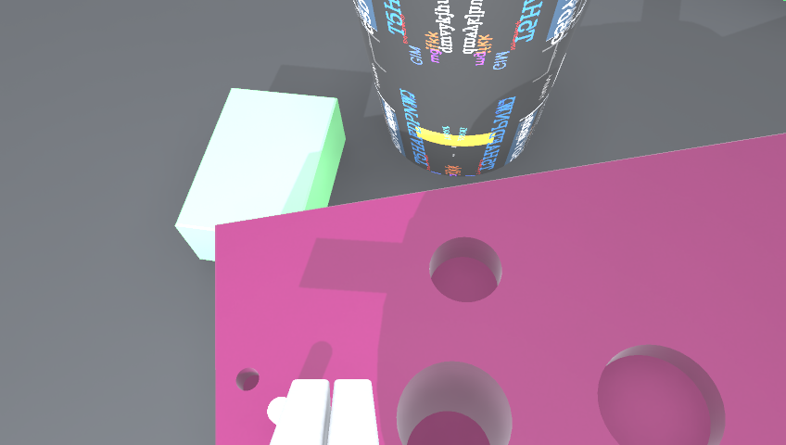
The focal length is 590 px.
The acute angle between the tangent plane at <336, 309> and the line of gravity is 90 degrees.
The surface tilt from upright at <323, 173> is 0 degrees.
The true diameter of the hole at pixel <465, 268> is 20 mm.
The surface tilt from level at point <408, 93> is 84 degrees.
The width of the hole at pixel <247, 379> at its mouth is 6 mm.
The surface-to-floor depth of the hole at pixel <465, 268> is 13 mm.
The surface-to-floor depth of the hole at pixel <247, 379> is 7 mm.
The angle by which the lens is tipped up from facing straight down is 30 degrees.
